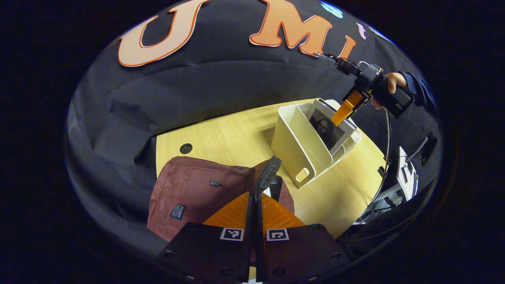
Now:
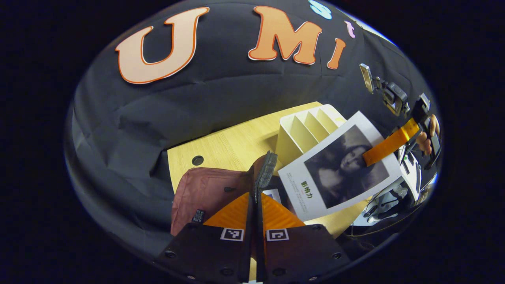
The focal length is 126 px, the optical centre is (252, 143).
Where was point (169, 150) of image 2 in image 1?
[158, 136]
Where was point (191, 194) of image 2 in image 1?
[172, 185]
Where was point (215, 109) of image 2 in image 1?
[209, 95]
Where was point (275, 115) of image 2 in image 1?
[275, 106]
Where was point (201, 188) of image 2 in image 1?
[183, 180]
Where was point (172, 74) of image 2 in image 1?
[165, 56]
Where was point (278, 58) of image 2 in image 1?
[283, 46]
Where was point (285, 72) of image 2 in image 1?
[289, 62]
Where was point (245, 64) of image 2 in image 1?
[245, 48]
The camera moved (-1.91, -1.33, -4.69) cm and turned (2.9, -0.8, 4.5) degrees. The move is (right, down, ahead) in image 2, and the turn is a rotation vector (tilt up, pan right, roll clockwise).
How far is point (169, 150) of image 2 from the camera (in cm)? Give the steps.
Same point in image 1: (158, 136)
Lens distortion: too large to triangulate
Depth by eye ≈ 53.4 cm
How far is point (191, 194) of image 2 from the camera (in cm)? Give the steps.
Same point in image 1: (172, 185)
Lens distortion: too large to triangulate
Depth by eye ≈ 32.2 cm
